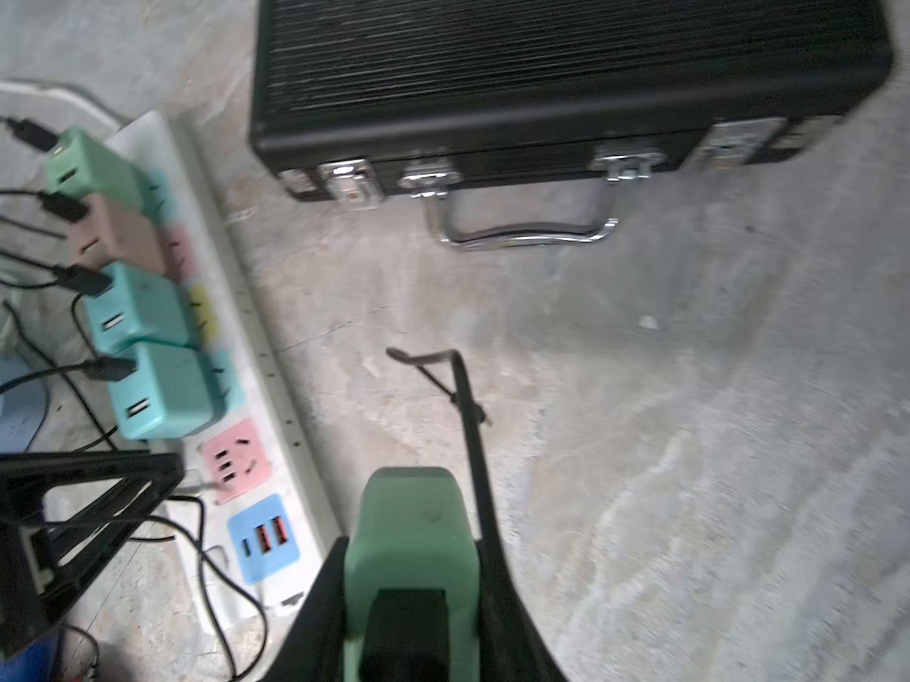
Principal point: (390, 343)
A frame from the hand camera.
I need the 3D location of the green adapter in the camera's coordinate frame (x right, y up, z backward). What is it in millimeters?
1, -34, -83
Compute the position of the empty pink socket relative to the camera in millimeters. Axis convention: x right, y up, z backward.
-95, -61, -215
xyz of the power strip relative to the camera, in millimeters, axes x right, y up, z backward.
-107, 31, -242
